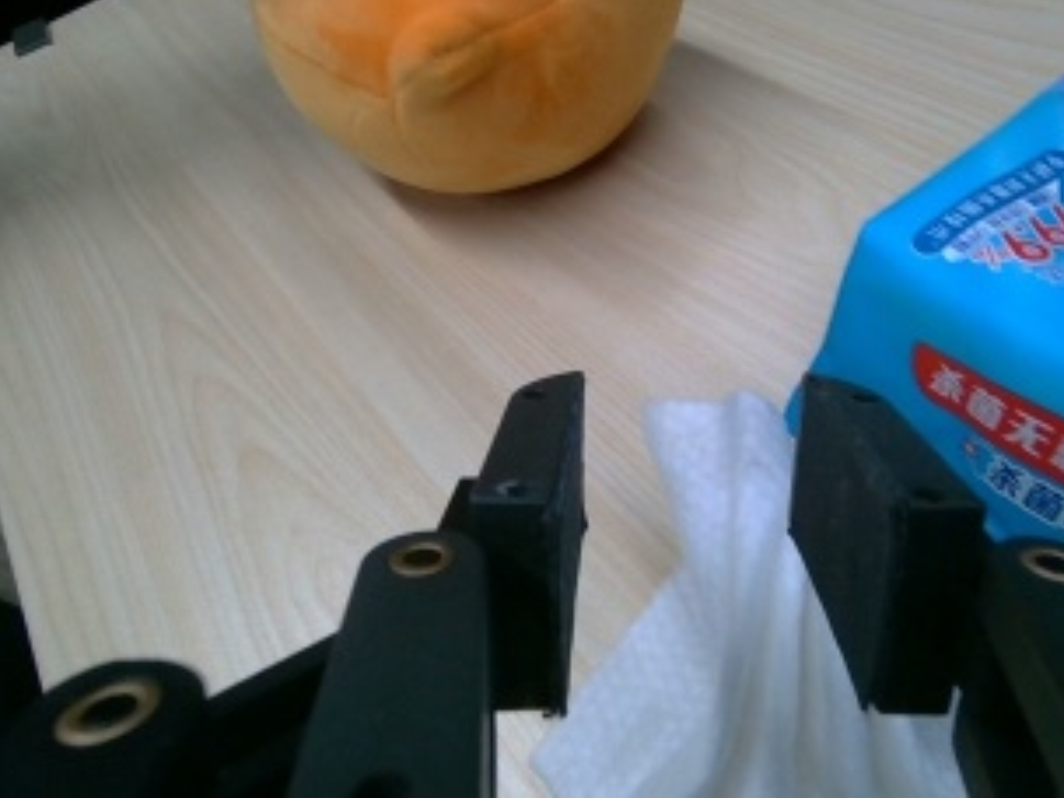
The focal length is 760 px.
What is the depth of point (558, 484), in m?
0.078
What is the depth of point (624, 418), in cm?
20.1
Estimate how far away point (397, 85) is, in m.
0.213
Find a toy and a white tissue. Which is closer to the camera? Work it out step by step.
Toy: at (470, 68), depth ≈ 20.7 cm
White tissue: at (715, 712), depth ≈ 14.2 cm
Depths: 14.2 < 20.7
Answer: white tissue
